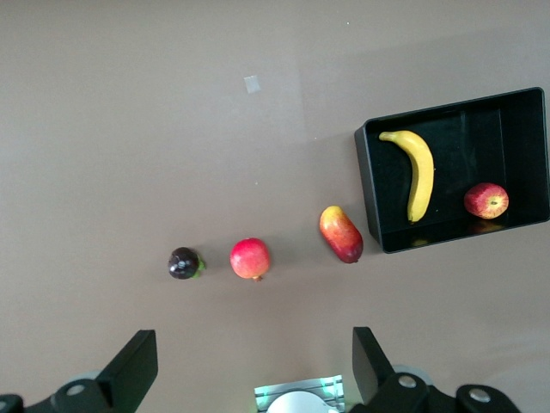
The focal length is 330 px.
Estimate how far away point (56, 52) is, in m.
0.620
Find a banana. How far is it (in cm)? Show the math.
Location: (418, 172)
Edge pixels: (400, 131), (427, 207)
Size in the image = sqrt((427 - 400)^2 + (207 - 131)^2) = 81 px
Physical size: about 15.7 cm
Depth = focal length * physical size / size in the image = 330 * 15.7 / 81 = 64.0 cm
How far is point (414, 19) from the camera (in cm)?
63.5
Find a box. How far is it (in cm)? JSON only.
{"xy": [369, 190], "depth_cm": 61.9}
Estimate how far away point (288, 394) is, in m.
0.733
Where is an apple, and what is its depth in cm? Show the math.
Location: (485, 200)
Edge pixels: (479, 217), (494, 183)
Size in the image = sqrt((494 - 479)^2 + (217 - 183)^2) = 37 px
Physical size: about 7.1 cm
Depth = focal length * physical size / size in the image = 330 * 7.1 / 37 = 63.3 cm
